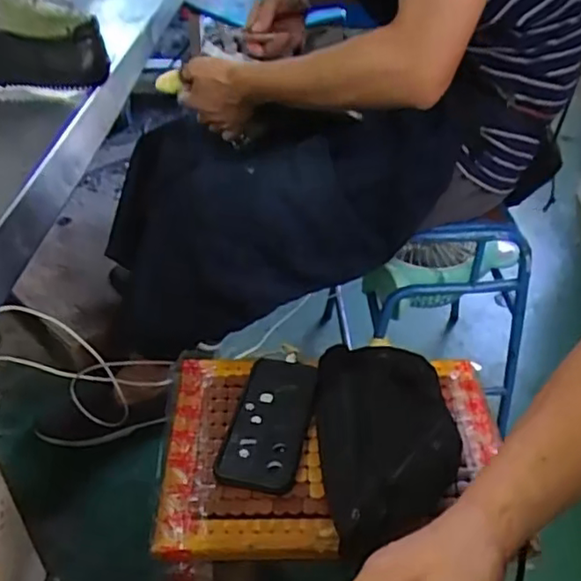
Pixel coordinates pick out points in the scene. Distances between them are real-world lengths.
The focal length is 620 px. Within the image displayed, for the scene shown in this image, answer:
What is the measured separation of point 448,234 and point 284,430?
0.488 meters

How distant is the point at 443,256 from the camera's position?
118.3cm

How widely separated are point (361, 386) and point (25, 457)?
875 millimetres

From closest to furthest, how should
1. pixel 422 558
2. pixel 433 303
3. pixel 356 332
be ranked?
pixel 422 558 < pixel 433 303 < pixel 356 332

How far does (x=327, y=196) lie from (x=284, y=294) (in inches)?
7.39

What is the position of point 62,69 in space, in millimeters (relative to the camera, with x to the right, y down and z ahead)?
(-275, -267, 748)

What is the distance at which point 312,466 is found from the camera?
0.634m

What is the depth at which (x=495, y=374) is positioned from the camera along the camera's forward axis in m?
1.515

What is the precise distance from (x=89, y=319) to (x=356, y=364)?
0.914 m

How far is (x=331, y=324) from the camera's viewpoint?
161.9 cm

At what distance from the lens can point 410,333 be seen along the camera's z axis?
60.99 inches

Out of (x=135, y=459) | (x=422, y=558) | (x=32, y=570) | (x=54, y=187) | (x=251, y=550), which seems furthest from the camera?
(x=135, y=459)

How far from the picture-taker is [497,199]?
1001mm

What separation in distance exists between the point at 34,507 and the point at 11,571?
1.374 ft

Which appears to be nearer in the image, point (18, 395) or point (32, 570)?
point (32, 570)

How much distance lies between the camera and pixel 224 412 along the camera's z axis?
0.688m

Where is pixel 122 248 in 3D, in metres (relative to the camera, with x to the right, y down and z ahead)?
(-0.306, -0.076, 1.134)

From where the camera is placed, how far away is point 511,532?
0.372 metres

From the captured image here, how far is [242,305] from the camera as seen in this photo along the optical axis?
1.026 m

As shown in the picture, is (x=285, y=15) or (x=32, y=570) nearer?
(x=32, y=570)

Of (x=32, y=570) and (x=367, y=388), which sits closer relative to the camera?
(x=367, y=388)

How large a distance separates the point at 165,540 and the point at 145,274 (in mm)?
535

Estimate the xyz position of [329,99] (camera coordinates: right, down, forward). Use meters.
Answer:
(0.049, -0.240, 0.784)
